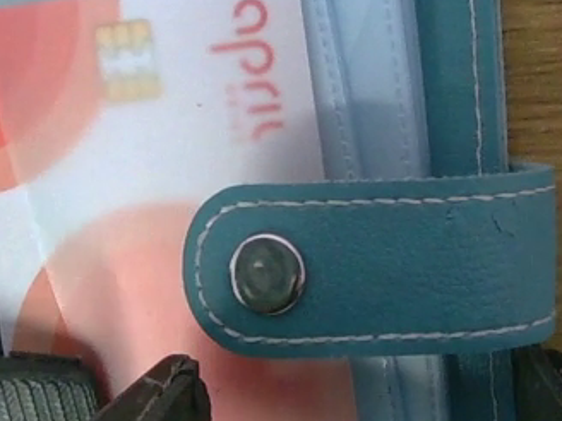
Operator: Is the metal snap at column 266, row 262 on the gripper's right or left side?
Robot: From what I can see, left.
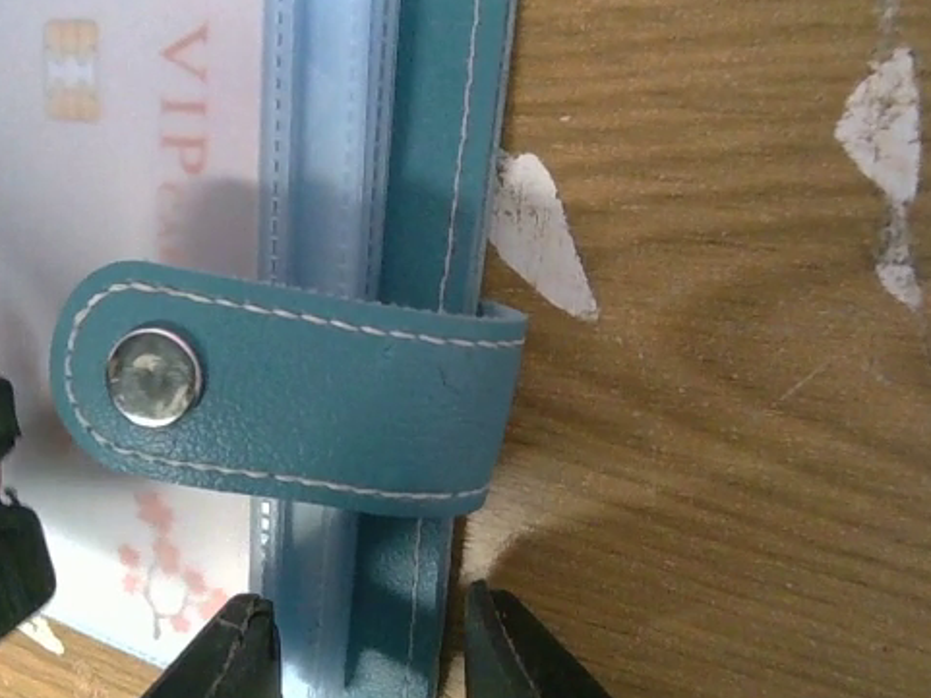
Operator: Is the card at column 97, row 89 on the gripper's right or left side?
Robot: From what I can see, left.
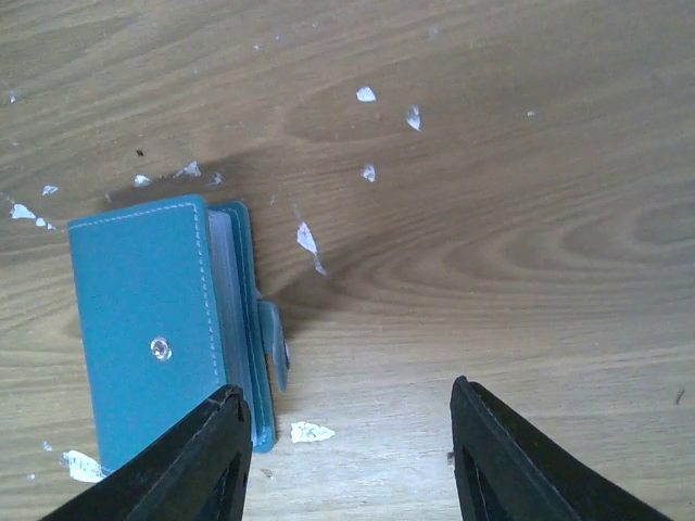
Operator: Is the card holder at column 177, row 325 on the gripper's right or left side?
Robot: From what I can see, left.
